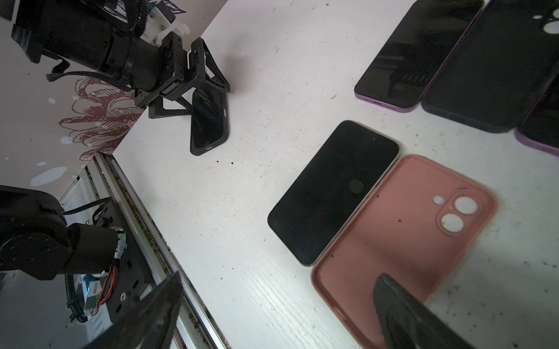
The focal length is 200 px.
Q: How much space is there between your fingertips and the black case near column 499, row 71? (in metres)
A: Around 0.263 m, I'd say.
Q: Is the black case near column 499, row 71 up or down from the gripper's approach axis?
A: It's up.
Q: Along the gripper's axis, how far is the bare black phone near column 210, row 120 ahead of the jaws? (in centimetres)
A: About 27.5 cm along the axis.
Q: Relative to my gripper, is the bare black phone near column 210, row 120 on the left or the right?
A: Easy: left.
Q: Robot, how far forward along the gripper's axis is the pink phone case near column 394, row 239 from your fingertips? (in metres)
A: Close to 0.066 m.
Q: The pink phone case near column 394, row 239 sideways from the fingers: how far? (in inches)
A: Looks like 4.1 in to the right.
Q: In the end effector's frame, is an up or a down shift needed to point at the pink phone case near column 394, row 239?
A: The gripper should go down.
